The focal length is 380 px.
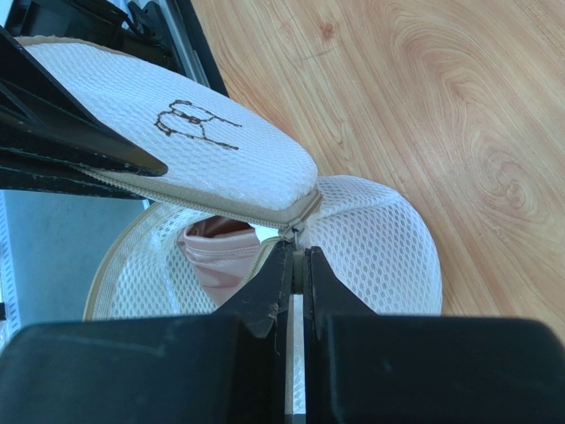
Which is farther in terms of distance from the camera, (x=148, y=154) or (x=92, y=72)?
(x=92, y=72)

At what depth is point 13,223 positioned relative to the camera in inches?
25.35

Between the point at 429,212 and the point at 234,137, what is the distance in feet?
0.502

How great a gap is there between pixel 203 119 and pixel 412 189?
16.1cm

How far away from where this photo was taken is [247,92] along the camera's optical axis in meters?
0.369

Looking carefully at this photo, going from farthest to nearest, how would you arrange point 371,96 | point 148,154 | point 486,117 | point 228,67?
point 228,67
point 371,96
point 486,117
point 148,154

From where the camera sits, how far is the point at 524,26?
0.232 metres

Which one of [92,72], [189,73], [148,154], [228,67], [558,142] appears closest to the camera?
[148,154]

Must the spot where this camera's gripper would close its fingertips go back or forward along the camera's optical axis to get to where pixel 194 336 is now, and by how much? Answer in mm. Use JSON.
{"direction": "back", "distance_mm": 115}

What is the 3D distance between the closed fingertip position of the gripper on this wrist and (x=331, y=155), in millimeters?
173

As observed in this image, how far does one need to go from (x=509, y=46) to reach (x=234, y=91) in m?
0.242

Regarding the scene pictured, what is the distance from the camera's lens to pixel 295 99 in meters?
0.334

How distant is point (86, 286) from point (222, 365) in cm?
52.7

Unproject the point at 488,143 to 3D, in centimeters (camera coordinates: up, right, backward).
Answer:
(4.5, 13.4, -23.9)

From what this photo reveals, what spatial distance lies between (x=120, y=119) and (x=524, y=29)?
9.71 inches

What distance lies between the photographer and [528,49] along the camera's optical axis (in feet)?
0.754

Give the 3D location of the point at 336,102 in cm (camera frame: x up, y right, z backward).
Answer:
(9.0, 4.5, -30.9)

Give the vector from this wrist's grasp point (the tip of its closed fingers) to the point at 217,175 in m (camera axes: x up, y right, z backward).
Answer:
(0.030, -0.032, 0.006)

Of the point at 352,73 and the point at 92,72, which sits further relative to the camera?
the point at 352,73

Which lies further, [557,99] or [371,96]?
[371,96]

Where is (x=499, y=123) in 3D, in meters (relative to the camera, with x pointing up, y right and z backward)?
(0.057, 0.140, -0.235)

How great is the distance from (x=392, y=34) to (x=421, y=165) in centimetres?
10.7

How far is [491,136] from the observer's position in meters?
0.238

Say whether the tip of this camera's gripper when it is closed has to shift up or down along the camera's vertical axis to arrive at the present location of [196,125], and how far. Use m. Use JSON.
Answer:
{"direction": "up", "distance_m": 0.053}

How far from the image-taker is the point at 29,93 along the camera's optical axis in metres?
0.124

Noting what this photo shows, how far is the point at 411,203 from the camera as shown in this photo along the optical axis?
26.4cm

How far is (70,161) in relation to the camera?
0.109 meters
